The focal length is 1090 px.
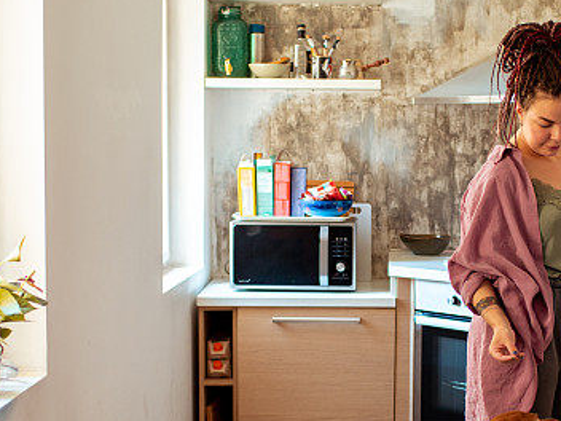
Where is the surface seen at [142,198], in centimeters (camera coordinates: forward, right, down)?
(318, -40, -3)

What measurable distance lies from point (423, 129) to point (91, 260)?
6.83ft

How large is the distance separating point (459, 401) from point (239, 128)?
4.79ft

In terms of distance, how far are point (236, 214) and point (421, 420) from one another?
1058mm

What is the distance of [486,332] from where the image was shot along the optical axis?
271cm

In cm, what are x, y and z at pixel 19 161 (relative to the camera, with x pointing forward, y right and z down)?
(225, -53, -10)

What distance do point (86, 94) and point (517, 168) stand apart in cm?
104

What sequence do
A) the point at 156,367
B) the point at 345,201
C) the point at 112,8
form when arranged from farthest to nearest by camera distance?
1. the point at 345,201
2. the point at 156,367
3. the point at 112,8

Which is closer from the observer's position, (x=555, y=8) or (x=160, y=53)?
(x=160, y=53)

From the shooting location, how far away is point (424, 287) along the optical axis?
3.74m

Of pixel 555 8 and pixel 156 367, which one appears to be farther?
pixel 555 8

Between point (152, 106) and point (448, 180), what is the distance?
1518 mm

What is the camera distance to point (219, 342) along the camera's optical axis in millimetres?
3901

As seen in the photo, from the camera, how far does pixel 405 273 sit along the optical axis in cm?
378

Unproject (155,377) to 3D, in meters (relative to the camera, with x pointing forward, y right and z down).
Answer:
(3.32, -0.38, 0.51)

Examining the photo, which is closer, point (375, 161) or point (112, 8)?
point (112, 8)

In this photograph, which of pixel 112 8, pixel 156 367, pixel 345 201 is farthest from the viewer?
pixel 345 201

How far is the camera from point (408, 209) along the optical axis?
173 inches

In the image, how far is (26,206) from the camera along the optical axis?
2.25 metres

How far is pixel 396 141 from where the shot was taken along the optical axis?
173 inches

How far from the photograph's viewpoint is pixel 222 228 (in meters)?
4.38

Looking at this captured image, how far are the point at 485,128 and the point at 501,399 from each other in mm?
1917

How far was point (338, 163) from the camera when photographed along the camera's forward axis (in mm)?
4407
